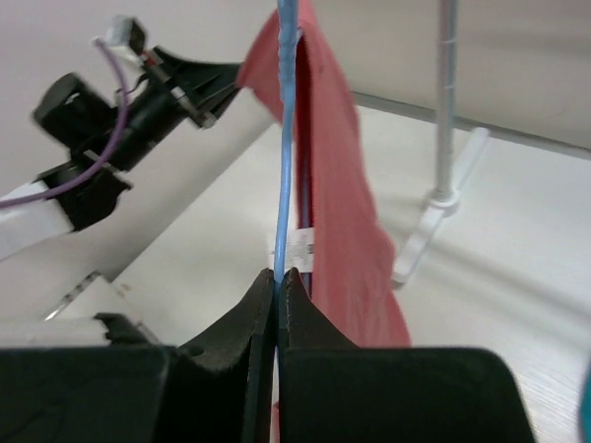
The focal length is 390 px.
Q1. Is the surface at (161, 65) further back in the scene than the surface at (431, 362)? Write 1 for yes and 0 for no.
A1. 1

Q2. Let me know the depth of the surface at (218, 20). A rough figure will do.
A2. 843 mm, roughly.

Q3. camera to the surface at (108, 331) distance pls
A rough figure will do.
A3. It's 553 mm away.

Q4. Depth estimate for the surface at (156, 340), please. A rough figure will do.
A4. Close to 715 mm.

